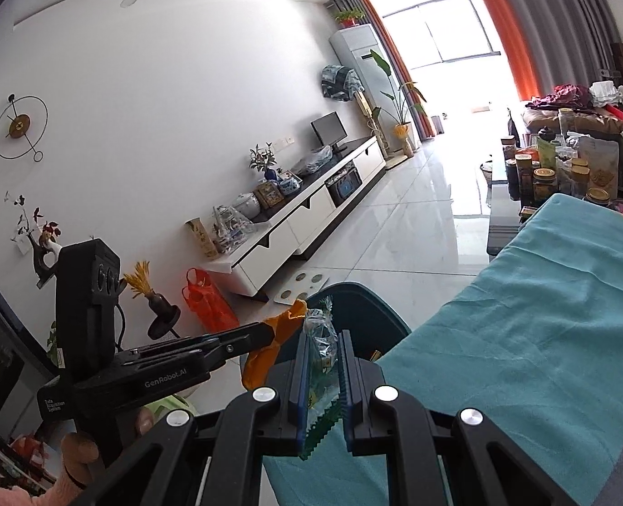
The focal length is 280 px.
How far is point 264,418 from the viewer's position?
71mm

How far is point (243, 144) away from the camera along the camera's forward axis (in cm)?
199.3

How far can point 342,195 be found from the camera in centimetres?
219.5

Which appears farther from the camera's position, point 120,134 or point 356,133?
point 356,133

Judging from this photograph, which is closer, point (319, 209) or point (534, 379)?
point (534, 379)

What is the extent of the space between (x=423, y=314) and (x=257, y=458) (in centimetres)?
119.4

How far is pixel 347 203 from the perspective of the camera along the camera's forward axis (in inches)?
87.92

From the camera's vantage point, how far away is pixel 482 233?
4.453 ft

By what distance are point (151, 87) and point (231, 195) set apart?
104.1 cm

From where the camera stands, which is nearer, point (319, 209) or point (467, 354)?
point (467, 354)

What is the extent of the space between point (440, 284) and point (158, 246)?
1.617m

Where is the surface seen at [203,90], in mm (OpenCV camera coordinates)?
(-815, -1232, 1732)

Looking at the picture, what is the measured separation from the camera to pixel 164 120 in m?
1.555

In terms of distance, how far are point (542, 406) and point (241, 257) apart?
1.599 meters

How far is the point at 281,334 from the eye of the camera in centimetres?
21.8

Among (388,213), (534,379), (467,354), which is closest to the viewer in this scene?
(534,379)

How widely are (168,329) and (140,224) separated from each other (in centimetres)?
67.7

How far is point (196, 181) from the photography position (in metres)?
1.738

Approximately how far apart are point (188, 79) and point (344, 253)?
173.8cm

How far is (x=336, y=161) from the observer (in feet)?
7.505

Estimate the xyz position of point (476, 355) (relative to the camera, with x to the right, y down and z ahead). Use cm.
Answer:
(12.0, 7.3, 16.8)

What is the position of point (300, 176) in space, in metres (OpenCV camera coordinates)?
(-0.092, -0.628, 2.243)

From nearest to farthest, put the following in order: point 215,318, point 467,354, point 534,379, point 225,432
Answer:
point 225,432
point 534,379
point 467,354
point 215,318
